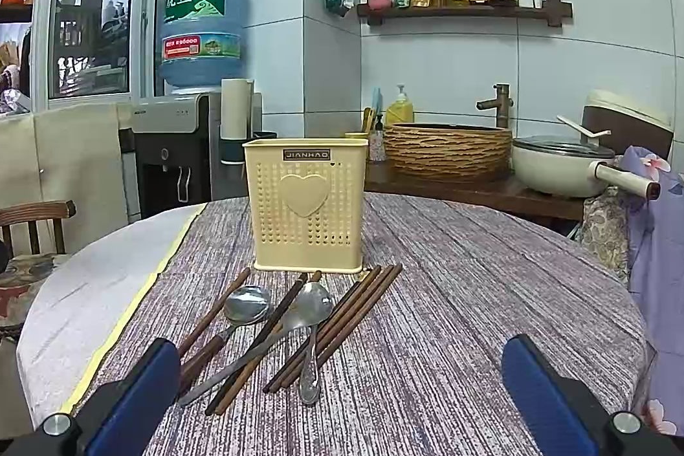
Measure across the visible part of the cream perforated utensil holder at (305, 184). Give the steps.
Physical span ≈ 13.0 cm
Edge pixels: (250, 203), (362, 206)
Span in the image = sqrt((362 - 250)^2 + (206 - 203)^2) = 112 px
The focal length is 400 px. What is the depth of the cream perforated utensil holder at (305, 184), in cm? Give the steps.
Depth = focal length * physical span / span in the image = 400 * 13.0 / 112 = 46.4 cm
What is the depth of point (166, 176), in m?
1.126
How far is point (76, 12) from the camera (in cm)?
91.2
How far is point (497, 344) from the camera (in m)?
0.318
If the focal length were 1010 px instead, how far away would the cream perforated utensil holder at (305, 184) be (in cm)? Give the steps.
Depth = focal length * physical span / span in the image = 1010 * 13.0 / 112 = 117.2 cm
